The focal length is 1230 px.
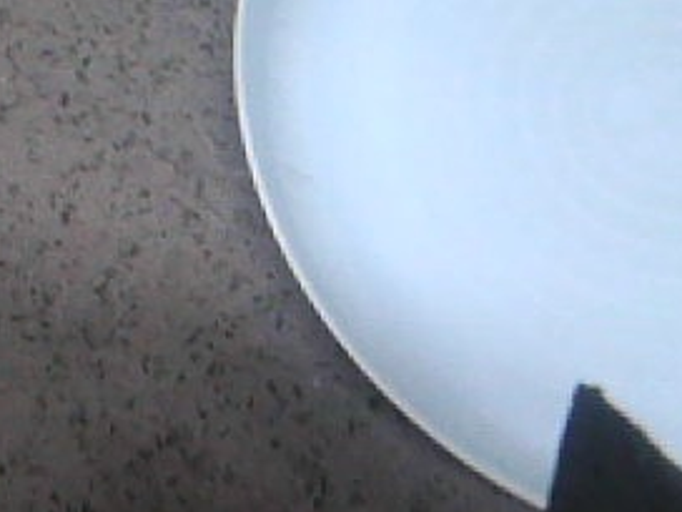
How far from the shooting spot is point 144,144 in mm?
254

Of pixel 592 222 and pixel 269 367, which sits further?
pixel 592 222

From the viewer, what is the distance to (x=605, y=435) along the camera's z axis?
111 mm

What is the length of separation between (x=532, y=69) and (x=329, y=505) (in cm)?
10.6

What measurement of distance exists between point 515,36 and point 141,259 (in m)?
0.098

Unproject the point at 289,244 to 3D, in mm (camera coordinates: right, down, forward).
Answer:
(-10, -2, 238)

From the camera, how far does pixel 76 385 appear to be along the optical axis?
0.234 metres

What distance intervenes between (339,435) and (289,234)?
4.0cm

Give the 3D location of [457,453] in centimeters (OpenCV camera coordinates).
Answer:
(2.1, 3.6, 23.1)

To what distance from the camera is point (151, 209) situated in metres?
0.249

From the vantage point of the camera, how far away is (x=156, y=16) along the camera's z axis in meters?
0.264

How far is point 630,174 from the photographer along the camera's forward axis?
268mm

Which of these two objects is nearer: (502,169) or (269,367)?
(269,367)

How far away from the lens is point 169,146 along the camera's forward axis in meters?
0.254

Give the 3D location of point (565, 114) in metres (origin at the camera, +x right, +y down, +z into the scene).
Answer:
(0.048, -0.031, 0.271)

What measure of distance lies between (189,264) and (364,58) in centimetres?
6.2

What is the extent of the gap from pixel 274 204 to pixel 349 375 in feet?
0.122

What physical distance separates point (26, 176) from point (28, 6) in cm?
4.0

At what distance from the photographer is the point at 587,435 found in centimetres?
11.4

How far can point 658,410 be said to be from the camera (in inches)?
9.89
